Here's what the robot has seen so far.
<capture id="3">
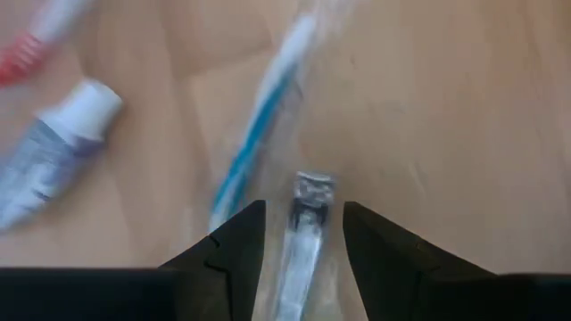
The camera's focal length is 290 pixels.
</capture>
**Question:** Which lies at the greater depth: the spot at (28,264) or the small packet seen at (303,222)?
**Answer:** The spot at (28,264).

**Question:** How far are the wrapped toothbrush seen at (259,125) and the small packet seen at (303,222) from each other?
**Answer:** 1.8 in.

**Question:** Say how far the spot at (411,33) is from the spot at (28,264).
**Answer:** 8.7 in.

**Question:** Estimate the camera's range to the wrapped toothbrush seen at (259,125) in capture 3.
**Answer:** 4.8 in.

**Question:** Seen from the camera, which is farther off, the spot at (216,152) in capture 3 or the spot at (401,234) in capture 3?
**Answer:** The spot at (216,152) in capture 3.

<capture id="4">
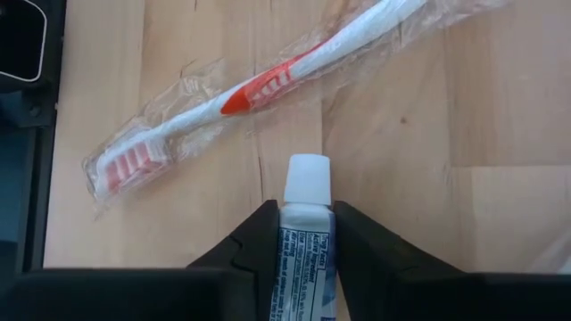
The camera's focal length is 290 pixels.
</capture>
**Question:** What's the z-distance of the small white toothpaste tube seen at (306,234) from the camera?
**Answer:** 3.3 in.

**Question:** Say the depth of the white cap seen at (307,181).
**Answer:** 3.6 in.

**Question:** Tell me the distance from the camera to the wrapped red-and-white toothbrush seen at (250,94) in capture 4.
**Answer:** 4.5 in.

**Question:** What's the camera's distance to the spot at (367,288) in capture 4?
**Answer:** 2.7 in.

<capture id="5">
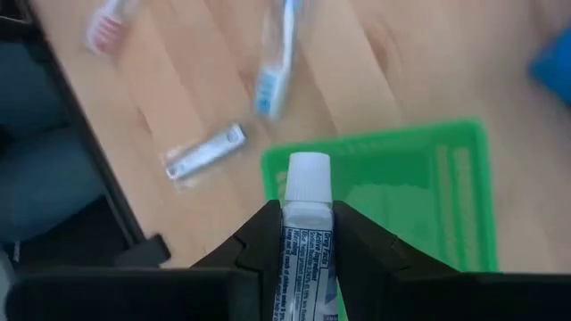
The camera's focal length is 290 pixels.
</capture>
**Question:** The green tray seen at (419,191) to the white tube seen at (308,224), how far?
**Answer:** 5.4 in.

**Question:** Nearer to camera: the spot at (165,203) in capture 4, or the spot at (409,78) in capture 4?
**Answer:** The spot at (409,78) in capture 4.

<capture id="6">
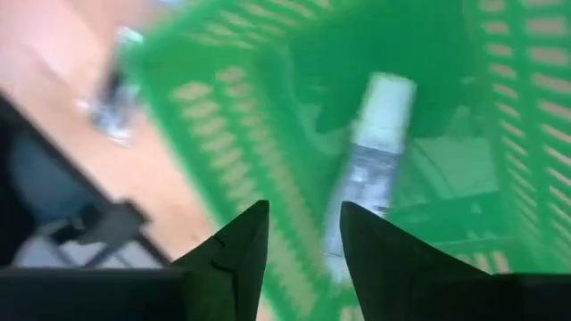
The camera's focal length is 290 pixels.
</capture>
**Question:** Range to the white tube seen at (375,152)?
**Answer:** 4.6 in.

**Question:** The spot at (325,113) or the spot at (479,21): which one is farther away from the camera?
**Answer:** The spot at (325,113).

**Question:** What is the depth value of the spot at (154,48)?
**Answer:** 3.3 in.

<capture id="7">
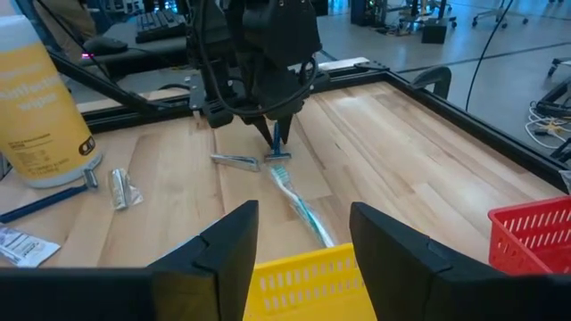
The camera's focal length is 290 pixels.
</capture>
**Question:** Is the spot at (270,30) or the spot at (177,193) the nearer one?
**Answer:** The spot at (270,30).

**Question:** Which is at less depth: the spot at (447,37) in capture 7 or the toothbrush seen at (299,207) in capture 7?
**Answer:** The toothbrush seen at (299,207) in capture 7.

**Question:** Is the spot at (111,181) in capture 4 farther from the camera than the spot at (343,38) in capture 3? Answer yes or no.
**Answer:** Yes.

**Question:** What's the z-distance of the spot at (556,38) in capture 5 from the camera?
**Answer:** 6.5 in.

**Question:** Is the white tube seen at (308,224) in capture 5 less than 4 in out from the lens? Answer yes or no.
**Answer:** Yes.

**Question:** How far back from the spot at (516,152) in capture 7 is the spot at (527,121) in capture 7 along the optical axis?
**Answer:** 65.1 in.

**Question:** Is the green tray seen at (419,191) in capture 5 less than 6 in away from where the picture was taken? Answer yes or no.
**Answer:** No.

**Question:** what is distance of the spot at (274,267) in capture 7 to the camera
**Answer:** 8.8 in.

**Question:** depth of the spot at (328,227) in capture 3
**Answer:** 4.8 in.

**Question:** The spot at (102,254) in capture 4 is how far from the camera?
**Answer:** 5.2 in.

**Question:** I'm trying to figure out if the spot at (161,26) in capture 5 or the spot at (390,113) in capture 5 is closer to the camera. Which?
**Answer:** The spot at (390,113) in capture 5.

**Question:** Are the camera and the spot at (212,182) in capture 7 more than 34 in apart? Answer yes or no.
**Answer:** No.

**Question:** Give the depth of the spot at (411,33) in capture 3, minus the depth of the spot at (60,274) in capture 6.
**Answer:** 3.0 in.

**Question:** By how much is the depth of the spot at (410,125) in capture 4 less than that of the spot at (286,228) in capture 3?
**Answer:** 0.9 in.

